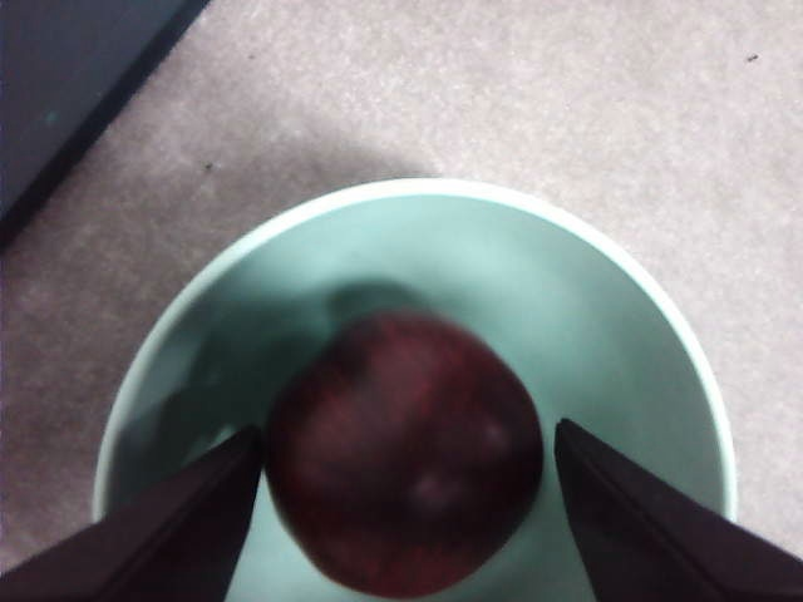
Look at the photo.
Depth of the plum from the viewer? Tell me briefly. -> I'd say 98 mm.
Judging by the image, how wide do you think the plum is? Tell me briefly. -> Around 51 mm, I'd say.
